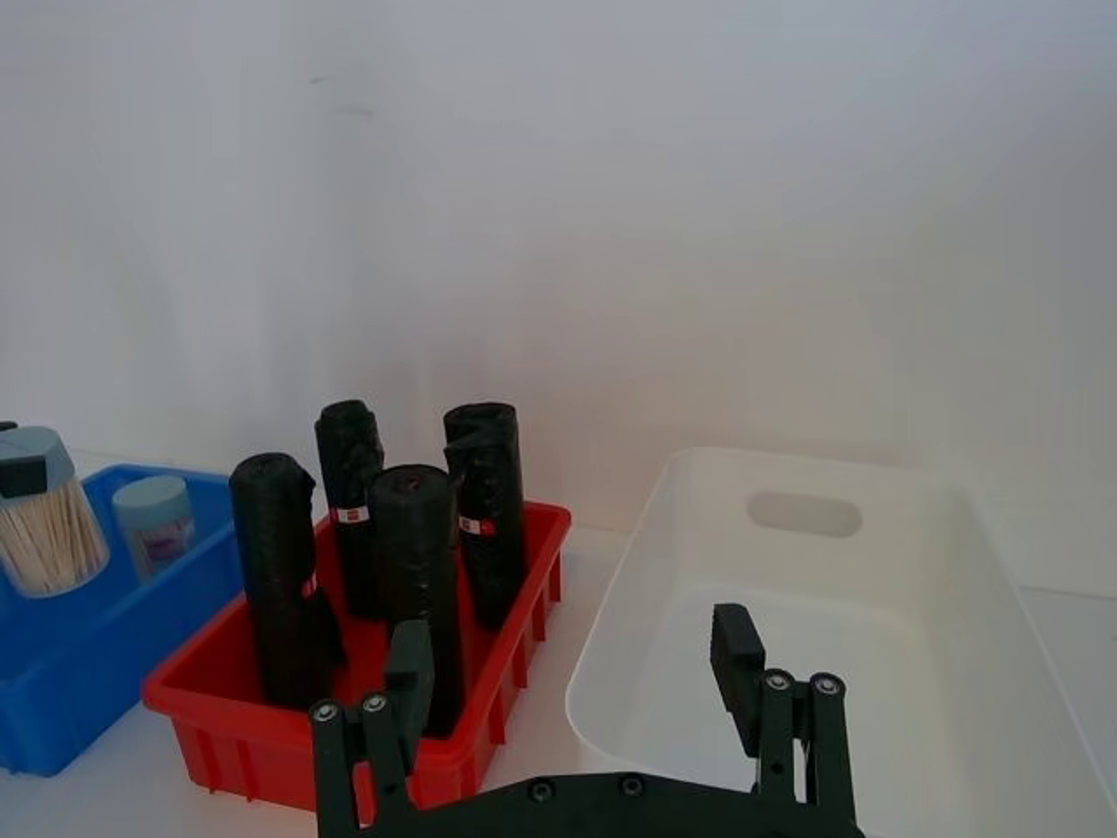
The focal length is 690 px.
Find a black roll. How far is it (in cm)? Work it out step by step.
Pixel: (297, 632)
Opposite edges: (245, 588), (315, 575)
Size in pixels = sqrt((315 - 245)^2 + (588 - 575)^2) = 71 px
Real size ≈ 3.7 cm
Distance = focal length * real size / size in pixels = 690 * 3.7 / 71 = 36.0 cm
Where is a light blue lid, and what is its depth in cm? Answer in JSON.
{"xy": [152, 501], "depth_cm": 50.4}
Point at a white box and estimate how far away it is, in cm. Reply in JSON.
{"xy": [866, 571], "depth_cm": 48.3}
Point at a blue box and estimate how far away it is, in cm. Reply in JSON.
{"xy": [79, 650], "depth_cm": 38.1}
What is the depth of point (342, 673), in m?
0.448
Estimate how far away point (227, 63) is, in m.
0.557
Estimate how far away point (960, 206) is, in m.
0.444
